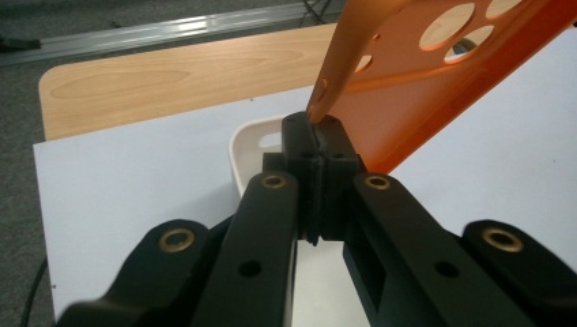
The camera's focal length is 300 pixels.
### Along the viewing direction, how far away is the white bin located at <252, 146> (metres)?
0.23m

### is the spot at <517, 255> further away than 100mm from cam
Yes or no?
No

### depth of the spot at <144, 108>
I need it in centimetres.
31cm

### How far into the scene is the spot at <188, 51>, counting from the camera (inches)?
14in

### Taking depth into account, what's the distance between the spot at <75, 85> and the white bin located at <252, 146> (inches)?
9in

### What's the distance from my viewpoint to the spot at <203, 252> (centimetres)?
6cm

